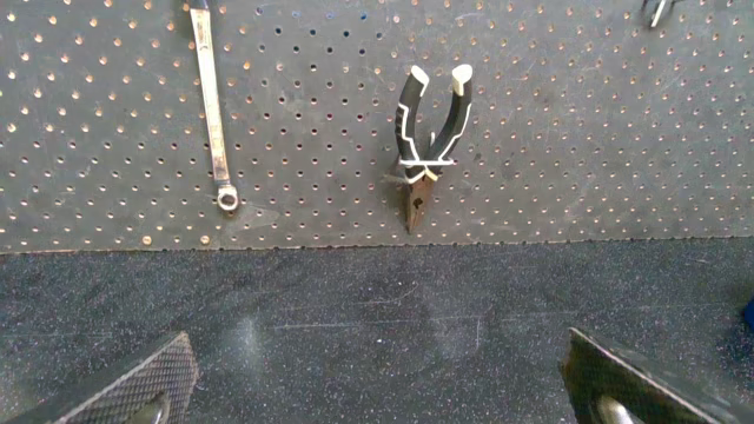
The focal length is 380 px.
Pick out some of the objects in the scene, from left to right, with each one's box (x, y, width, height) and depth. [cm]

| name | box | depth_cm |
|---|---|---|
| black pegboard | [0, 0, 754, 252] | 35.2 |
| metal wrench | [190, 0, 48, 211] | 32.9 |
| black and white pliers | [396, 65, 76, 167] | 31.9 |

